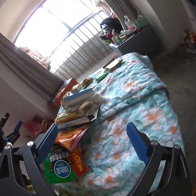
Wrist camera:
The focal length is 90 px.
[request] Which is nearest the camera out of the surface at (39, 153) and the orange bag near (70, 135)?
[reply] The surface at (39, 153).
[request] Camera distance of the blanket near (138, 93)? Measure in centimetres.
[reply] 26.4 cm.
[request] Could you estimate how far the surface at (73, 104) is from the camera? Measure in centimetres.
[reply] 33.5 cm.
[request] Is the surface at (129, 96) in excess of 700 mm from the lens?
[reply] No.
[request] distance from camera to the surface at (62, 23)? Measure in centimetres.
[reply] 158.2 cm.
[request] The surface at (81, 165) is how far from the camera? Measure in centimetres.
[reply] 21.1 cm.
